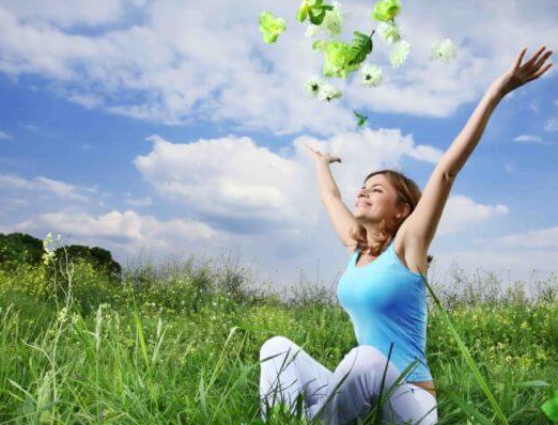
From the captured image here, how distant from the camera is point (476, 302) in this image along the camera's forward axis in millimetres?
8972

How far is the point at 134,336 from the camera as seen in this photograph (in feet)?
17.6

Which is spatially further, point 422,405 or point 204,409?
point 422,405

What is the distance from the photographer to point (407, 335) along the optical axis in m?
3.03

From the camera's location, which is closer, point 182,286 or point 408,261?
point 408,261

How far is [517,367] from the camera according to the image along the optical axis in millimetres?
5096

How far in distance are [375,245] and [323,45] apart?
1433 mm

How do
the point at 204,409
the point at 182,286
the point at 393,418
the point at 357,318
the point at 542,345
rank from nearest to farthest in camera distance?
1. the point at 204,409
2. the point at 393,418
3. the point at 357,318
4. the point at 542,345
5. the point at 182,286

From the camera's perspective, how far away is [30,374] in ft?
10.4

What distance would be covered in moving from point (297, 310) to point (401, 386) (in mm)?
5617

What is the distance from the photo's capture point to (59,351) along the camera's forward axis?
3.54m

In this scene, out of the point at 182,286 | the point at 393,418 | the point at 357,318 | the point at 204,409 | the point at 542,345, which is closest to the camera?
the point at 204,409

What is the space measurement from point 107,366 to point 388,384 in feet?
4.07

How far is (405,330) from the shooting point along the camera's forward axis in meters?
3.04

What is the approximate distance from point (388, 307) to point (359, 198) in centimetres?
79

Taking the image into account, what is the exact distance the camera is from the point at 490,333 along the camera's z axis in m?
6.57

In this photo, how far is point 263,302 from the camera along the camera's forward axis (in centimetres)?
955

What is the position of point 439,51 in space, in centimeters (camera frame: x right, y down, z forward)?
(62, -62, 236)

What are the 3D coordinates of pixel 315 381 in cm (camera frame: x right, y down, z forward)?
(18, 81, 291)

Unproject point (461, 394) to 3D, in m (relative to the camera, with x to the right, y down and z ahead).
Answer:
(1.05, 1.05, 3.52)

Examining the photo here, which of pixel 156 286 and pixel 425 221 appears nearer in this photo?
pixel 425 221

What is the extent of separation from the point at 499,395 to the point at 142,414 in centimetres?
213

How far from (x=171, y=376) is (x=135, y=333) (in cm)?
247
